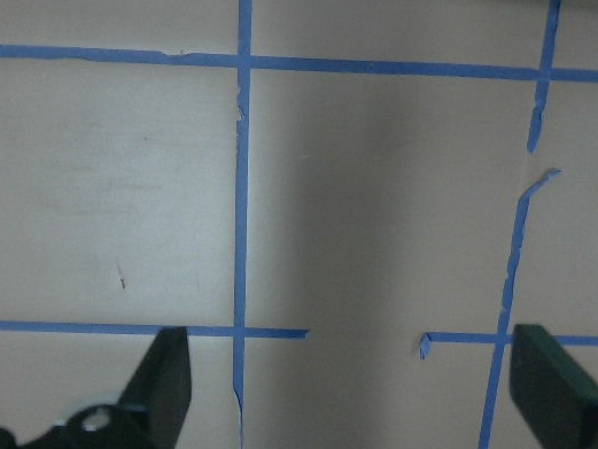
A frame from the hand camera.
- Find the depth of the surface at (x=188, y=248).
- The camera is 46.7 cm from the surface at (x=188, y=248).
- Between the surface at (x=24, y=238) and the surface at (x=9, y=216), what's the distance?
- Just about 2.2 cm.
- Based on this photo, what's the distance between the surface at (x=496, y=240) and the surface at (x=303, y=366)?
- Estimated: 20.9 cm.
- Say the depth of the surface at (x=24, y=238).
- It's roughly 46.2 cm from the lens.
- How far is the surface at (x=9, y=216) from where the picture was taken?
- It's roughly 45.6 cm from the lens.
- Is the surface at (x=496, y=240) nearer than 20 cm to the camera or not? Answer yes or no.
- No
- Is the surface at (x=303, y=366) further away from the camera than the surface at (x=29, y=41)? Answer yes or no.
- Yes
